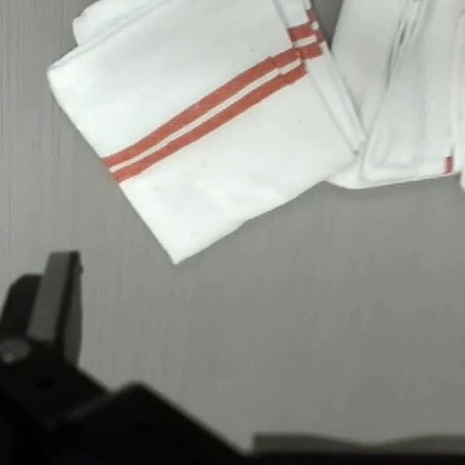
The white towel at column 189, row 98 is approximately 14.2 cm in width.
